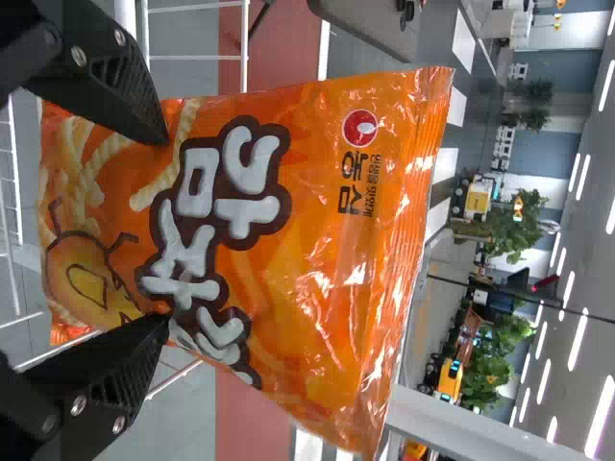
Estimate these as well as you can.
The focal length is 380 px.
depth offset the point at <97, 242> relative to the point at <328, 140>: 0.041 m
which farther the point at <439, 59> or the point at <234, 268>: the point at <439, 59>
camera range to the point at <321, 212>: 0.140 m
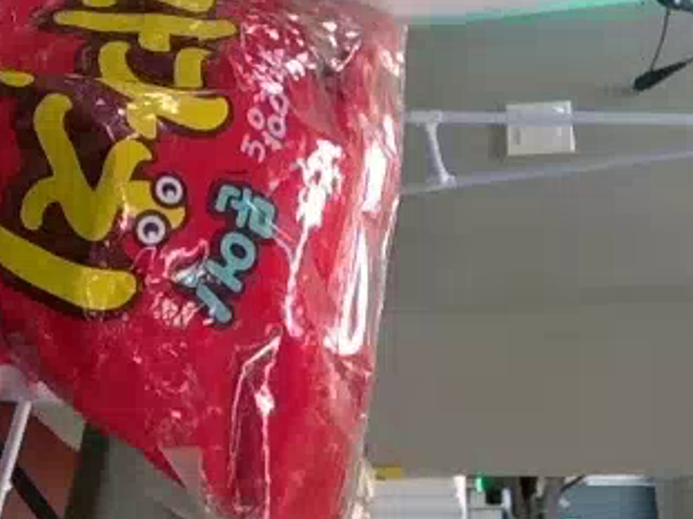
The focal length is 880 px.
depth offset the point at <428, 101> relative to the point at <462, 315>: 0.235 m
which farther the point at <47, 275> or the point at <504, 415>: the point at <504, 415>
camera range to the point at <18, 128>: 0.156 m
